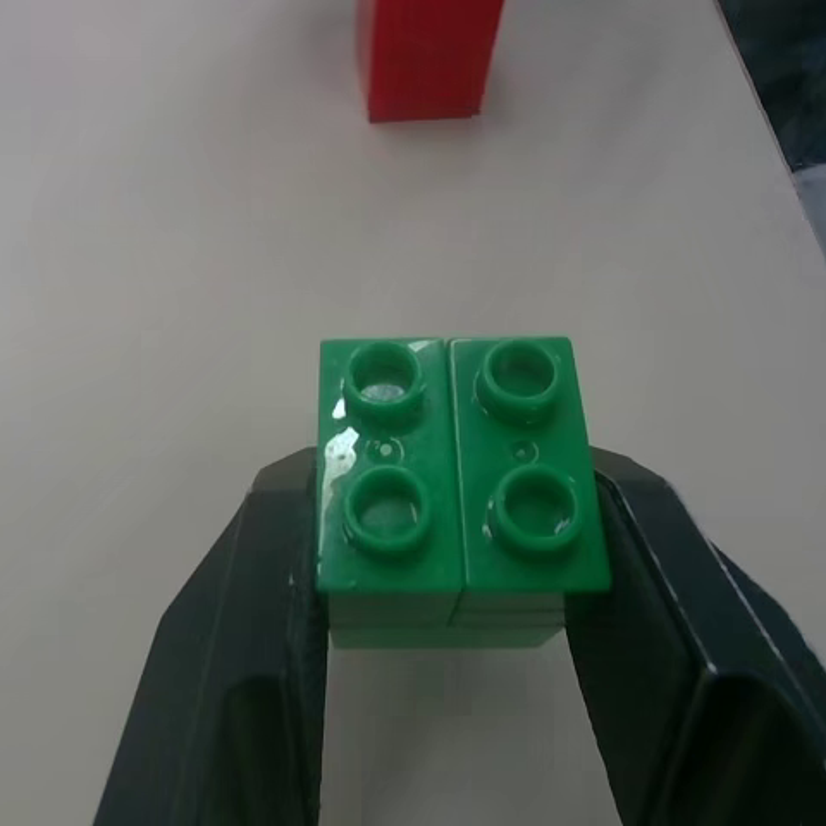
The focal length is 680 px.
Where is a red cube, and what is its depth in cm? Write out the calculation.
Position in the image: (424, 50)
Edge pixels: (360, 61), (489, 61)
Span in the image = 489 - 360 = 129 px
Actual span ~ 3.0 cm
Distance = focal length * actual span / span in the image = 680 * 3.0 / 129 = 15.8 cm
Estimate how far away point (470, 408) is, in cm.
8.1
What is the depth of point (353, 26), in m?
0.179
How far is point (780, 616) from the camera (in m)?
0.063
